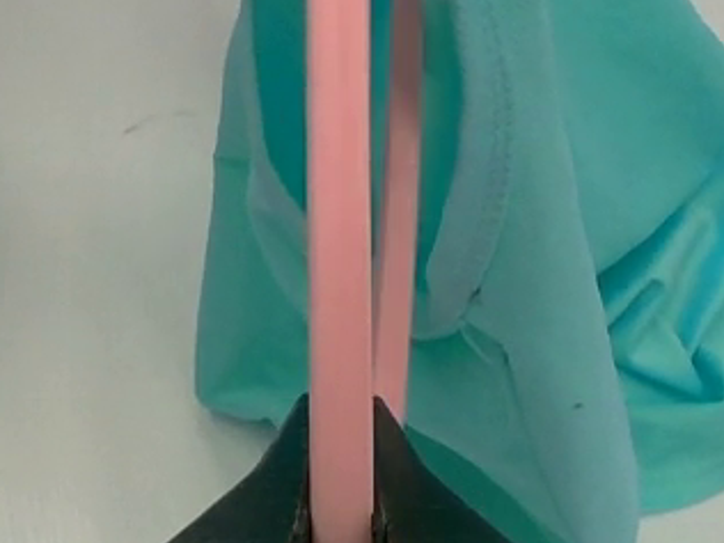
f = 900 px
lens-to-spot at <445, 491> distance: 10.2 cm
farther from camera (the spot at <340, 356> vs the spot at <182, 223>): The spot at <182, 223>
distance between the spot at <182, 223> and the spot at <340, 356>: 41.2 cm
